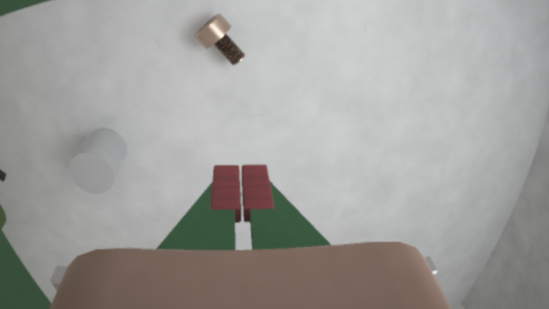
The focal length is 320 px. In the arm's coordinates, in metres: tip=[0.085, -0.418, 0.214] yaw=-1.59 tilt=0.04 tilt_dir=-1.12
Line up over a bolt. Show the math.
Bolt: at (219, 38)
Going straight down, the gripper lands at: (226, 50)
Error right in the image ~ -0.006 m
Error up in the image ~ 0.015 m
Image right, in the arm's axes = (cos(yaw), sin(yaw)) = (cos(-1.59), sin(-1.59)) = (-0.019, -1.000)
Image up, in the arm's axes = (-sin(yaw), cos(yaw)) = (1.000, -0.019)
Move = error right * image right + error up * image up = -0.006 * (-0.019, -1.000) + 0.015 * (1.000, -0.019) = (0.015, 0.006) m
Target = tip + move = (0.085, -0.418) + (0.015, 0.006) = (0.100, -0.412) m
Length of the move = sqrt(0.015**2 + 0.006**2) = 0.016 m
Lined up to begin with (within 0.02 m)? 0.016 < 0.02, so yes
